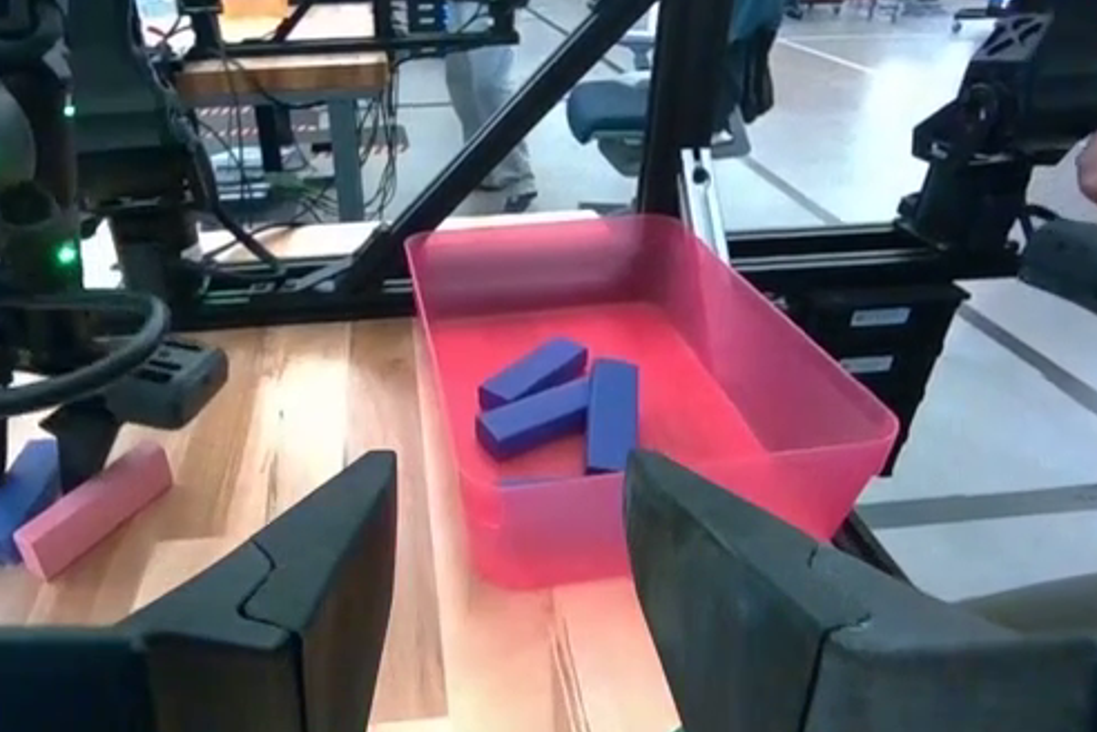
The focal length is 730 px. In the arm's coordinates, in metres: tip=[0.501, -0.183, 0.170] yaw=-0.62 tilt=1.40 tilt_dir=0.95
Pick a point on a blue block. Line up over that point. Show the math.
Blue block: at (7, 509)
Going straight down, the gripper lands: below the picture
Error right in the picture ≈ -0.225 m
Error up in the picture ≈ 0.176 m
Picture right, in the arm's axes = (cos(yaw), sin(yaw)) = (cos(-0.62), sin(-0.62)) = (0.814, -0.581)
Picture up, in the arm's axes = (-sin(yaw), cos(yaw)) = (0.581, 0.814)
Move = error right · picture right + error up · picture up = -0.225 · (0.814, -0.581) + 0.176 · (0.581, 0.814) = (-0.081, 0.274) m
New position = tip + move = (0.501, -0.183) + (-0.081, 0.274) = (0.420, 0.091) m
Distance to move = √((-0.081)² + 0.274²) = 0.286 m
Lined up already (within 0.02 m)? 0.286 ≥ 0.02, so no
